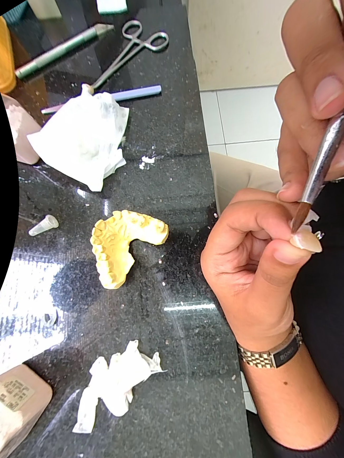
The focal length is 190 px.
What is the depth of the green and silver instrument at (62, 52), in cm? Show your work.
Opposite edges: (15, 76), (108, 24)
True size ≈ 13.4 cm
Size in the image = sqrt((108 - 15)^2 + (76 - 24)^2) = 107 px
Distance = focal length * true size / size in the image = 190 * 13.4 / 107 = 23.8 cm
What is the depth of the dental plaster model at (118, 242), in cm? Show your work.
Opposite edges: (101, 284), (163, 221)
True size ≈ 7.9 cm
Size in the image = sqrt((163 - 101)^2 + (284 - 221)^2) = 88 px
Distance = focal length * true size / size in the image = 190 * 7.9 / 88 = 17.1 cm
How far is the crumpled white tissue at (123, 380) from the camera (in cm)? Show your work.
Opposite edges: (156, 352), (76, 433)
True size ≈ 8.9 cm
Size in the image = sqrt((156 - 76)^2 + (433 - 352)^2) = 114 px
Distance = focal length * true size / size in the image = 190 * 8.9 / 114 = 14.8 cm
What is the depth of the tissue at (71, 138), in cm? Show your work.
Opposite edges: (109, 93), (45, 164)
True size ≈ 9.9 cm
Size in the image = sqrt((109 - 45)^2 + (164 - 93)^2) = 96 px
Distance = focal length * true size / size in the image = 190 * 9.9 / 96 = 19.6 cm
